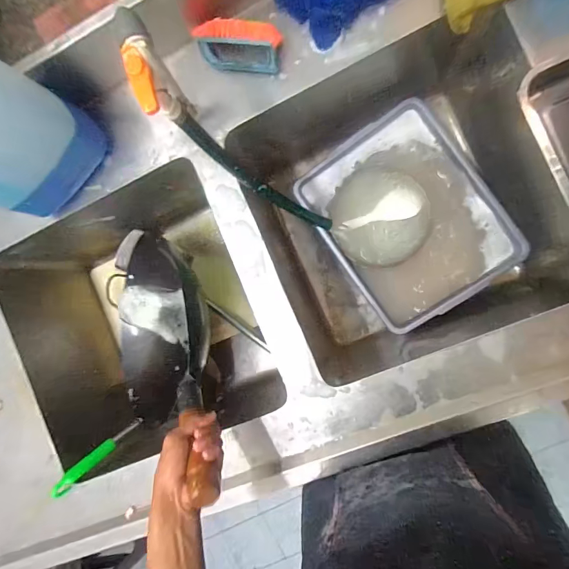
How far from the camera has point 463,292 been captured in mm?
710

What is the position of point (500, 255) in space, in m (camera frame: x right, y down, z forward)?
(0.420, -0.057, 0.708)

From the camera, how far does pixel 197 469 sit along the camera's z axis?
43.4cm

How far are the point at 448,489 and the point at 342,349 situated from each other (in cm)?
44.4

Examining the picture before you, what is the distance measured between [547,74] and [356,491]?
62.8cm

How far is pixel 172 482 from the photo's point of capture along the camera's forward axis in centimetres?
43.1

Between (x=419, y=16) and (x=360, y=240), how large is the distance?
38.9 centimetres

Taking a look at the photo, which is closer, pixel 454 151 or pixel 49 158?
pixel 49 158

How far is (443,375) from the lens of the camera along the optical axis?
553 mm

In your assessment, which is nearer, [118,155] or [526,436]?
[118,155]

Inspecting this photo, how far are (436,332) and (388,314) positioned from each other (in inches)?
3.88

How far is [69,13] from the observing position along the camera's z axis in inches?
23.30

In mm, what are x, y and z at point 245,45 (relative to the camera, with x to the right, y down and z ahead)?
(-58, -358, 545)

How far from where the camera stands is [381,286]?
75.2 centimetres

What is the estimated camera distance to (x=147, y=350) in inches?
31.63

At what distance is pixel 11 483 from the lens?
2.521 feet

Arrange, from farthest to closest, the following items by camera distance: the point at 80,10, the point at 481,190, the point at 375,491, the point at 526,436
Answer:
the point at 526,436
the point at 481,190
the point at 80,10
the point at 375,491

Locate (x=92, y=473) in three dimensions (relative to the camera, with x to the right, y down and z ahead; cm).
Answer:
(-36.8, 36.3, 69.8)

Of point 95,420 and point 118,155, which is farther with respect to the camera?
point 95,420

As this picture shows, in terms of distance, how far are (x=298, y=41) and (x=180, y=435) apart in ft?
1.973

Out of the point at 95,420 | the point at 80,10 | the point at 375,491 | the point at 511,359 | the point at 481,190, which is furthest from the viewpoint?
the point at 95,420

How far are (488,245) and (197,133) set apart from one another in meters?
0.581

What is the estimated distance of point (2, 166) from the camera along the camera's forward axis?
55.3 cm
